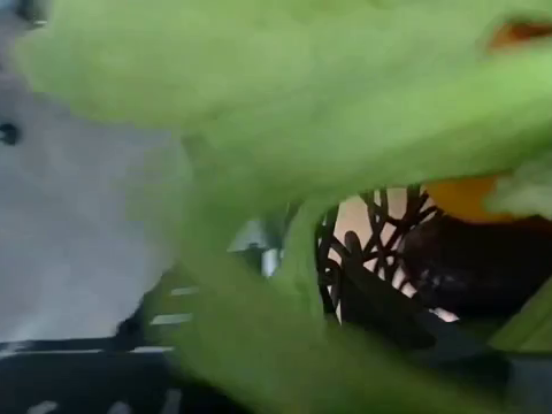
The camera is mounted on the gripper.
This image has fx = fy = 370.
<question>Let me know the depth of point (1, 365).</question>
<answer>approximately 1.4 in</answer>
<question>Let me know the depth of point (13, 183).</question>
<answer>approximately 49.3 in</answer>
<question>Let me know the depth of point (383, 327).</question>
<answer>approximately 2.9 in</answer>
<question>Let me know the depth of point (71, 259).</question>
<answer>approximately 52.9 in</answer>
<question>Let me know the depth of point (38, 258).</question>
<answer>approximately 54.2 in</answer>
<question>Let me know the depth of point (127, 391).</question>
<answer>approximately 1.4 in</answer>
